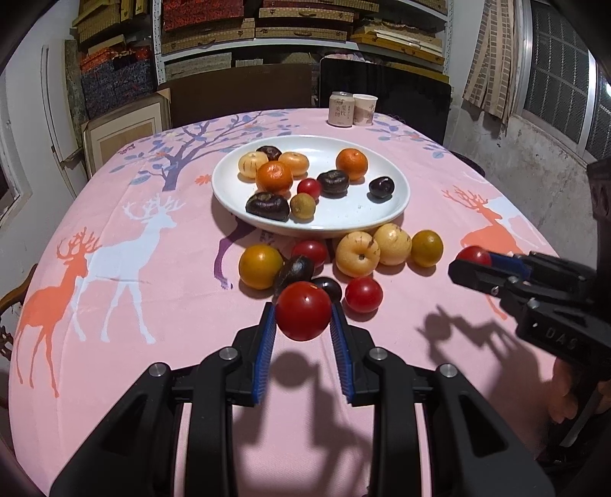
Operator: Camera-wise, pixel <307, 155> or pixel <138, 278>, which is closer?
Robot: pixel <138, 278>
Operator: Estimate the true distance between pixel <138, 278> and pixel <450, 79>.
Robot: approximately 79.4 inches
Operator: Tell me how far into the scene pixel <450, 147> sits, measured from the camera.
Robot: approximately 55.9 inches
